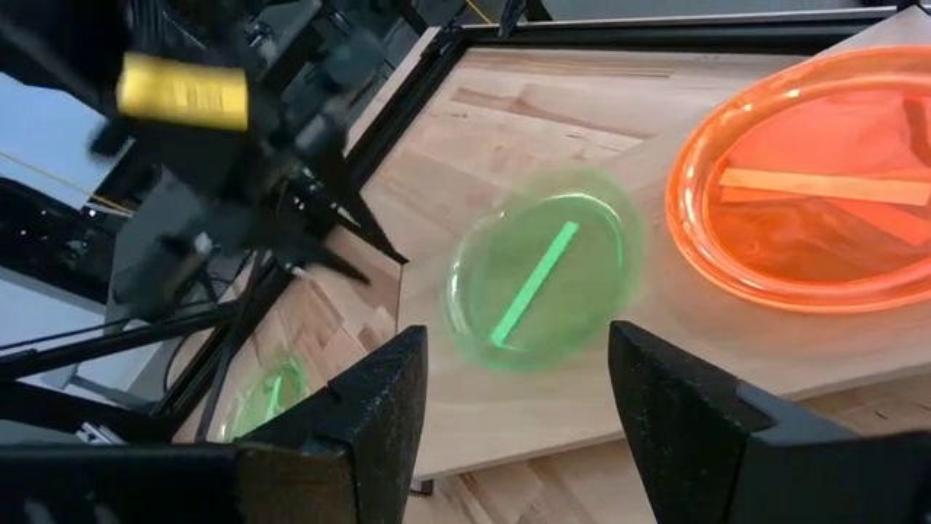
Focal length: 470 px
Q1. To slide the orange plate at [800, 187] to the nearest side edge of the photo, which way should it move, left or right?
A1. right

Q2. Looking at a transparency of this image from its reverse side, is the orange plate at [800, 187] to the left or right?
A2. left

